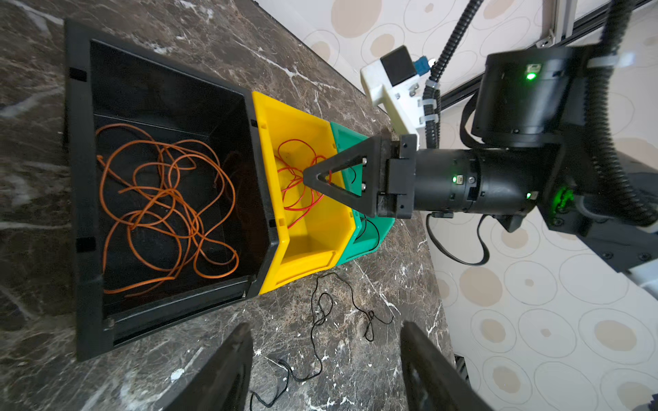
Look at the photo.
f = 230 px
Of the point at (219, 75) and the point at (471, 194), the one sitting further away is the point at (219, 75).
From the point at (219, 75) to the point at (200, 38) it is two inches.
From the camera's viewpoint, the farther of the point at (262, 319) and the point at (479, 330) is the point at (479, 330).
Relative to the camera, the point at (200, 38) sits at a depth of eleven inches.
